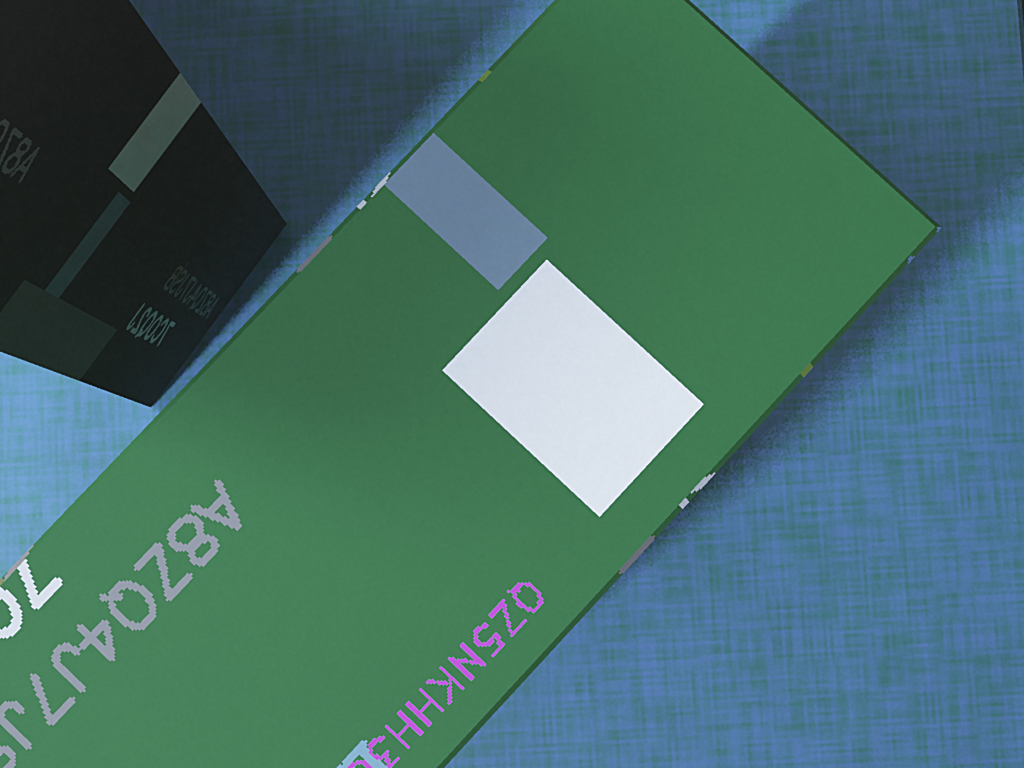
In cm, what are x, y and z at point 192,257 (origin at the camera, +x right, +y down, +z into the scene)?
(-7.5, -3.0, 38.5)

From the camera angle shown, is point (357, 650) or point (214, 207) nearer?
point (357, 650)

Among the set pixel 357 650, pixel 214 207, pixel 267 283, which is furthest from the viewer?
pixel 267 283

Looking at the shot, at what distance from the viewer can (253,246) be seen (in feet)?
1.407

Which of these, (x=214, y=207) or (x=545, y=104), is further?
(x=214, y=207)

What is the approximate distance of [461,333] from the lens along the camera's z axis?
0.740 feet

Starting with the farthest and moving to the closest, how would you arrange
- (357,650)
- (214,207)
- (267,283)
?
(267,283)
(214,207)
(357,650)

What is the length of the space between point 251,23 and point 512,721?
20.4 cm

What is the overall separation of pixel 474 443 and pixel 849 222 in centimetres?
6.1

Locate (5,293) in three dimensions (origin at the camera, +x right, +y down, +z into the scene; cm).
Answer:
(-9.1, -1.6, 29.4)

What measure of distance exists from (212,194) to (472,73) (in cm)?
10.9

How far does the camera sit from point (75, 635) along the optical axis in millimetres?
222

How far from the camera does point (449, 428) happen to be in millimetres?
224

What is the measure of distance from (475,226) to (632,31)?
0.036 meters

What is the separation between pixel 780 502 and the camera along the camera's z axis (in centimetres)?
43.9

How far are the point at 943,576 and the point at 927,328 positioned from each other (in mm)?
67

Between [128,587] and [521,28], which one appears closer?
[128,587]

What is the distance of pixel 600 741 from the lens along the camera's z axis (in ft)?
1.420

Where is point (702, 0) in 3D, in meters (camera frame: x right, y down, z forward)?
(0.053, -0.106, 0.452)

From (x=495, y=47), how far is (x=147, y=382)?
0.132 metres

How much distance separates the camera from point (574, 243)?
227 millimetres

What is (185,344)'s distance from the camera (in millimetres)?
430

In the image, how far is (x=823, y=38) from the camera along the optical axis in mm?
451
